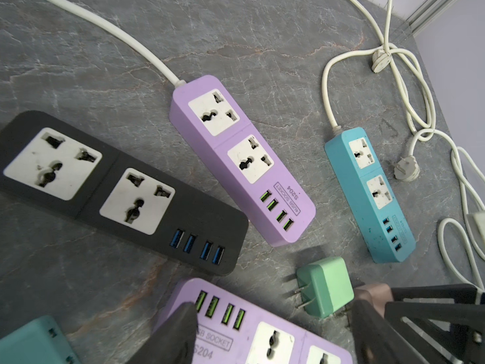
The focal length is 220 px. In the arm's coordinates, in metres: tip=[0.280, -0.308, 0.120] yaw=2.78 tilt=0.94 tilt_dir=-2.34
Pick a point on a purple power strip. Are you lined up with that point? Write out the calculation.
Purple power strip: at (278, 350)
Going straight down, the gripper lands at: (218, 302)
Gap right in the image ~ 0.047 m
Gap up in the image ~ -0.032 m
Image right, in the arm's axes = (cos(yaw), sin(yaw)) = (cos(2.78), sin(2.78)) = (-0.935, 0.354)
Image up, in the arm's axes = (-sin(yaw), cos(yaw)) = (-0.354, -0.935)
Move = gap right * image right + gap up * image up = 0.047 * (-0.935, 0.354) + (-0.032) * (-0.354, -0.935) = (-0.033, 0.047) m
Target = tip + move = (0.280, -0.308) + (-0.033, 0.047) = (0.247, -0.261) m
Length of the move = sqrt((-0.033)**2 + 0.047**2) = 0.057 m
Lined up (within 0.02 m)? 0.057 >= 0.02, so no
